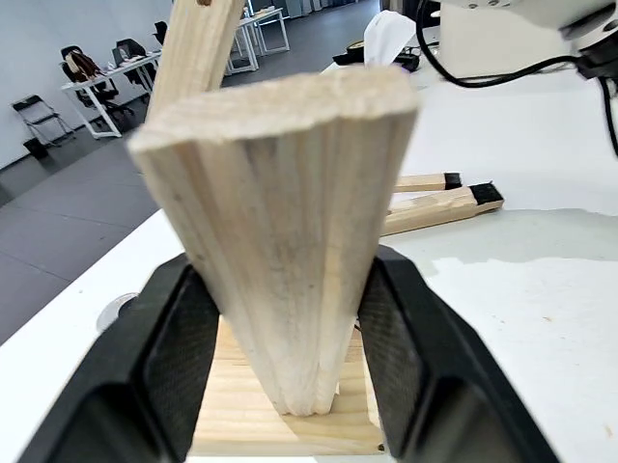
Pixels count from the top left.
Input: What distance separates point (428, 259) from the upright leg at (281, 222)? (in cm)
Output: 27.6
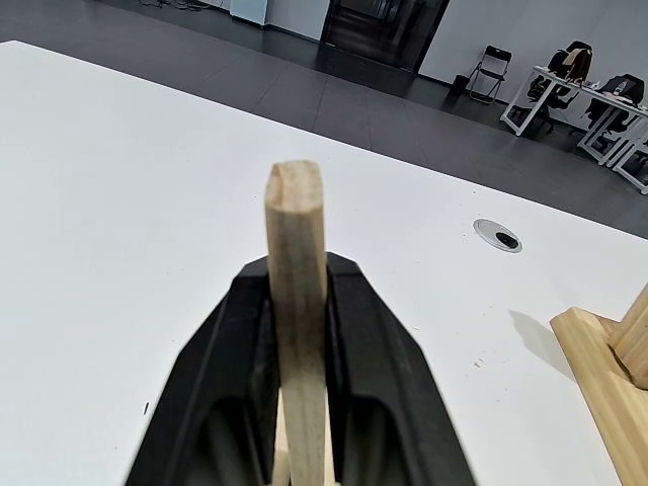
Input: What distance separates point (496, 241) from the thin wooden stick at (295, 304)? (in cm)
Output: 38.9
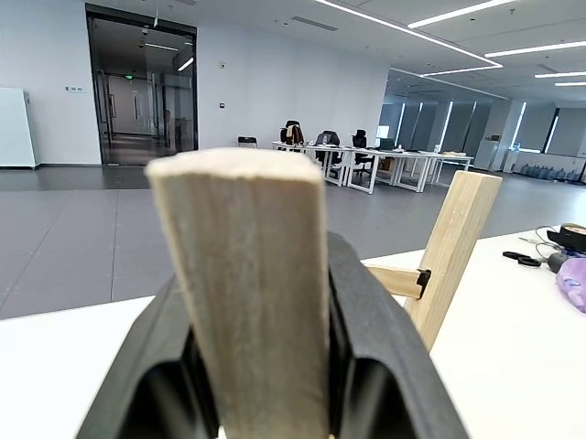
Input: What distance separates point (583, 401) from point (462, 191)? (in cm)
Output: 30.5
